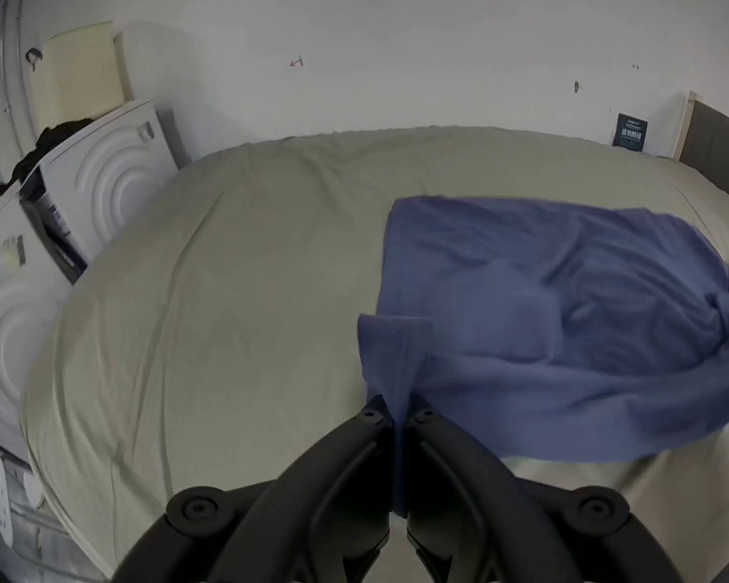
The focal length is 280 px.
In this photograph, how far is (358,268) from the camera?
332 mm

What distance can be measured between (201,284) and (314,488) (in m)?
0.381

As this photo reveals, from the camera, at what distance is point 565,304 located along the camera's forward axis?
0.738 feet

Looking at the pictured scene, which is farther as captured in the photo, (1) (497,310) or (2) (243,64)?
(2) (243,64)

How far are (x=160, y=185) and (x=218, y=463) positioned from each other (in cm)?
110.8

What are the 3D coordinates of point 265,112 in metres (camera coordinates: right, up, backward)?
(-0.394, 0.665, -0.864)

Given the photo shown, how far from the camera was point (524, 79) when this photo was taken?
632 millimetres

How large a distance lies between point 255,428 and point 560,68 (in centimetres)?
119.8

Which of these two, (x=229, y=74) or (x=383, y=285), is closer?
(x=383, y=285)

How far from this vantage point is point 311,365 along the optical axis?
10.07 inches

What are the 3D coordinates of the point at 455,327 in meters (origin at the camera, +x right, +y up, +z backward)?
(0.082, -0.033, -0.238)

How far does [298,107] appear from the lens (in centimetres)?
84.1

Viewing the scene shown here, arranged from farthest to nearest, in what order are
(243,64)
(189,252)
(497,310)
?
(243,64) → (189,252) → (497,310)

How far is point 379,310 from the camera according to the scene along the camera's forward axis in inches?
11.03

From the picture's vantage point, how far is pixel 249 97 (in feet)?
2.696

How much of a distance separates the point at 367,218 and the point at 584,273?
11.82 inches

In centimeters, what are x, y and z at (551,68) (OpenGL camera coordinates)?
(60.8, 75.0, -57.0)

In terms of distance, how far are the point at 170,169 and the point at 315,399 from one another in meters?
1.178

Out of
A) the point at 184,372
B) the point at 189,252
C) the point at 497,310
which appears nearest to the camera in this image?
the point at 497,310

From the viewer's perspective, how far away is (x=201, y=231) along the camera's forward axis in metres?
0.462

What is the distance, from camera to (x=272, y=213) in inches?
18.08

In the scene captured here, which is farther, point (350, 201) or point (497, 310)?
point (350, 201)

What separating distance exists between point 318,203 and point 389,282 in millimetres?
232
